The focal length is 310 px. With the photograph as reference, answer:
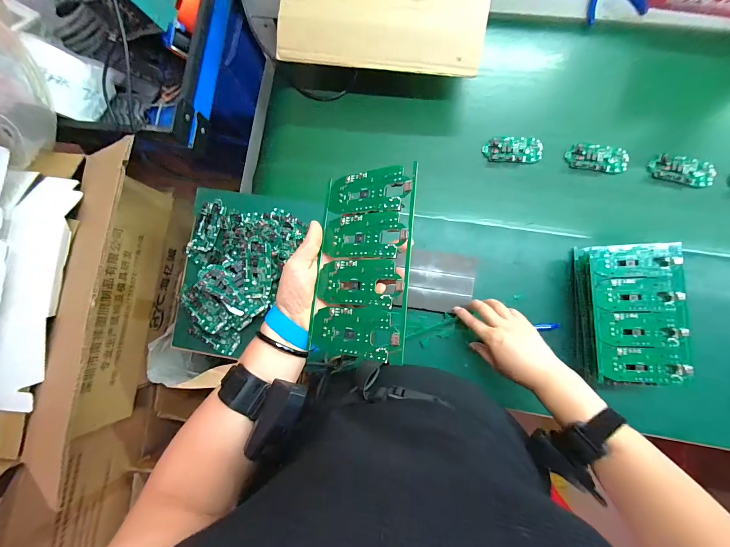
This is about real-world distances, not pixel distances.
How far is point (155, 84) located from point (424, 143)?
1.638ft

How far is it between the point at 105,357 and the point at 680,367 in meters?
0.926

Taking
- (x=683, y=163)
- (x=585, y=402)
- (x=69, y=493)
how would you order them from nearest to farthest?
(x=585, y=402), (x=683, y=163), (x=69, y=493)

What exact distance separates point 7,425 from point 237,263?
0.394 m

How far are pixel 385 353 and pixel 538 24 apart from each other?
2.179ft

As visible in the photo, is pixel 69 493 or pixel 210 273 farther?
pixel 69 493

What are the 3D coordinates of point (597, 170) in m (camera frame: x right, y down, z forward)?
(0.393, -0.174, 0.521)

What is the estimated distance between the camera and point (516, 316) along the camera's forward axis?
0.451m

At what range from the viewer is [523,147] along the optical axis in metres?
0.531

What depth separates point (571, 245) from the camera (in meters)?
0.514

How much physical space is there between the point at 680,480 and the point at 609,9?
27.33 inches

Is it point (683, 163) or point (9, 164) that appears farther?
point (683, 163)

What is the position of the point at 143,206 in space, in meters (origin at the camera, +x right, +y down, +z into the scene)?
(-0.453, -0.137, 0.633)

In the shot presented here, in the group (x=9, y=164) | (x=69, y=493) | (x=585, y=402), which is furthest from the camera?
(x=69, y=493)

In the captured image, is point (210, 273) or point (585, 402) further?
point (210, 273)

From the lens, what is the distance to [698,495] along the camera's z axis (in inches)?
10.61

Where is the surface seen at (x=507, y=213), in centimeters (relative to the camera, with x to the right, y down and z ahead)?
(24.7, -10.5, 53.4)

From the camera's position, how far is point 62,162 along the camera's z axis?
51.8cm

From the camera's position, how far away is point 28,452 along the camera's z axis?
460mm

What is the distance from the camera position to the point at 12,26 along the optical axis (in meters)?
0.466

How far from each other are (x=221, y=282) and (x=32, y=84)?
0.397 m

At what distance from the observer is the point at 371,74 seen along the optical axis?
1.882ft

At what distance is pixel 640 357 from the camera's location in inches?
16.56
